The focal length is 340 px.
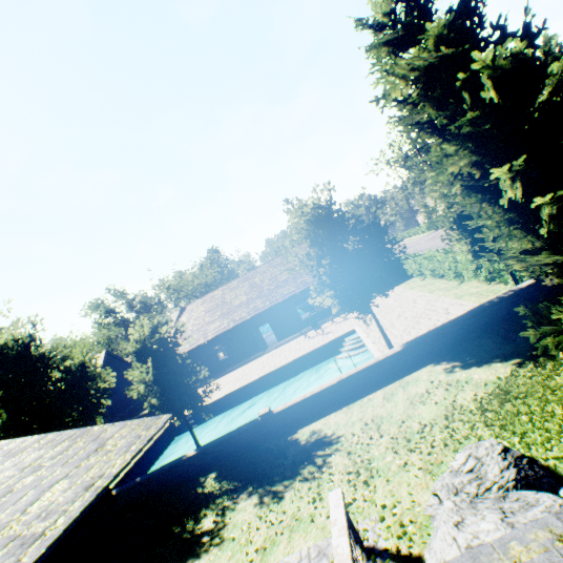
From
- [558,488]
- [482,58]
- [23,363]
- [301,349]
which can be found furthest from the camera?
[301,349]

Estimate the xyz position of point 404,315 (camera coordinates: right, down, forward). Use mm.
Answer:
(7086, 1935, 19435)

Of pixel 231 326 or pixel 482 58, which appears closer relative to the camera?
pixel 482 58

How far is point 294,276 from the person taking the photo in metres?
34.4

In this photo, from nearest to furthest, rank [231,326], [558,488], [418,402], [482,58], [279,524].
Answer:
[558,488] < [482,58] < [279,524] < [418,402] < [231,326]

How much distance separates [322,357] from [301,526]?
1541 centimetres

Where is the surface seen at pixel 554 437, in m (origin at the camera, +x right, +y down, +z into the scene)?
(5.13, 2.92, 6.49)

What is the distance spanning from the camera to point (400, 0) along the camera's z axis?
7565 millimetres

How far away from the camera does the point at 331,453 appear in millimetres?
9943

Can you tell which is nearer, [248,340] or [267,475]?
[267,475]

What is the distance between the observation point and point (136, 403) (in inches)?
1499

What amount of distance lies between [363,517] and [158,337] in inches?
396

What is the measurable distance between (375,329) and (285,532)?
530 inches

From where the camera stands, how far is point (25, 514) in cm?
506

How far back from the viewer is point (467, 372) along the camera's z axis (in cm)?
1023

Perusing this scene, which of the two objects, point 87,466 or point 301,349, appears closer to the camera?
point 87,466

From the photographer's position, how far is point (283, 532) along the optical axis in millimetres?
7886

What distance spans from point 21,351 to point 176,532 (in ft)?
33.7

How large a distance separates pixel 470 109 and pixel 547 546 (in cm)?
860

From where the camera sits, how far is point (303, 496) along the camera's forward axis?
8767 mm

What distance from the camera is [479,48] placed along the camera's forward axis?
6849mm

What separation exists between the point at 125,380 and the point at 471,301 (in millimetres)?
39408

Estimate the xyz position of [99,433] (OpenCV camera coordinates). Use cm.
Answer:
(-404, 335, 766)
